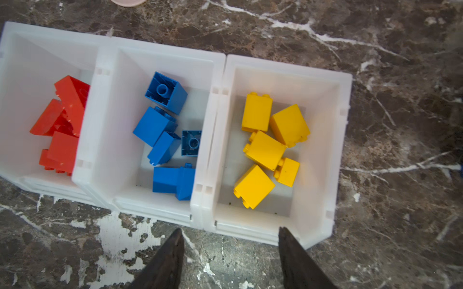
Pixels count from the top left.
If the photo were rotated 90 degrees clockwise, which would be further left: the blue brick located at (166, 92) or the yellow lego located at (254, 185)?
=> the yellow lego
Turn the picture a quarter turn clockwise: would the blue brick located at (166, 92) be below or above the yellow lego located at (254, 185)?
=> above
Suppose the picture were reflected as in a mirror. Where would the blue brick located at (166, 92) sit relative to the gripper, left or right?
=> right
